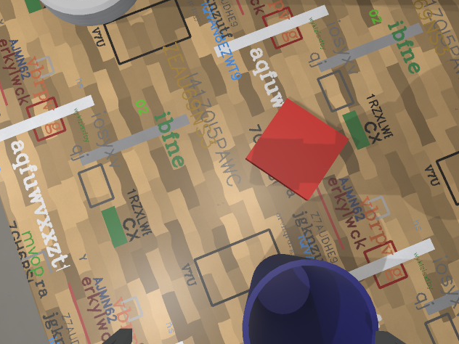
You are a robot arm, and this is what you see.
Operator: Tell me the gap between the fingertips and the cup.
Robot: 15.9 centimetres
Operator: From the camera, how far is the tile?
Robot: 27.1 centimetres
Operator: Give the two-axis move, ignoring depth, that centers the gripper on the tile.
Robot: right 4.5 centimetres, up 4.3 centimetres
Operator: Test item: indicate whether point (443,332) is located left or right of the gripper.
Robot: right
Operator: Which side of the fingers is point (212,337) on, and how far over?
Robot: left 1.9 centimetres
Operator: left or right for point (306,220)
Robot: right
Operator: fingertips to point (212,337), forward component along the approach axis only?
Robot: 13.9 centimetres
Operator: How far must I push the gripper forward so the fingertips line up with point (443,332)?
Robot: 13.8 centimetres
